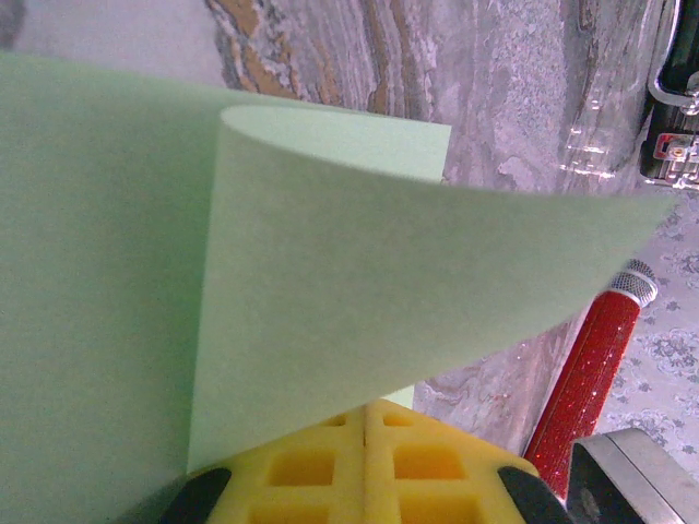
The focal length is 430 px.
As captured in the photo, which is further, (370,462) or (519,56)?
(519,56)

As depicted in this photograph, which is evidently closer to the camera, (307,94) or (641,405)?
(307,94)

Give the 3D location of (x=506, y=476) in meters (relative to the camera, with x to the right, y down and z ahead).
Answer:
(0.021, 0.030, 0.060)

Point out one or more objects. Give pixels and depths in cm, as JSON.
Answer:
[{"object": "red glittery cylinder", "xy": [584, 377], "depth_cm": 36.9}, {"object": "paper", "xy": [360, 295], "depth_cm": 5.7}]

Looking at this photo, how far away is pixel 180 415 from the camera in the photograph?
0.190ft

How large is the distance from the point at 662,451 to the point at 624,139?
0.271 m

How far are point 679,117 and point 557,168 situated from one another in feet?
0.831

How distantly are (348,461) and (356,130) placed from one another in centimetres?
5.3

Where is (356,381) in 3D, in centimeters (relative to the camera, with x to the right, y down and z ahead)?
(0.0, 1.8, 6.5)

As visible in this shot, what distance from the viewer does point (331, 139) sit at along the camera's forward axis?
6.7 centimetres

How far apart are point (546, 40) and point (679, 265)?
567 millimetres

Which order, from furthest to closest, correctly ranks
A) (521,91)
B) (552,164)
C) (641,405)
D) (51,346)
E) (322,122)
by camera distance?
(641,405), (552,164), (521,91), (322,122), (51,346)

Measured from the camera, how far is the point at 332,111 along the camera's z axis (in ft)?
0.214

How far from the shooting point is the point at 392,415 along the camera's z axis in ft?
0.266

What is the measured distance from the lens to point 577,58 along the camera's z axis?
0.545 feet

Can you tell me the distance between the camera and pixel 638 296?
38.8 centimetres

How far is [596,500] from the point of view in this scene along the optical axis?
0.459 feet

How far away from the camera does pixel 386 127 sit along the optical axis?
3.03 inches
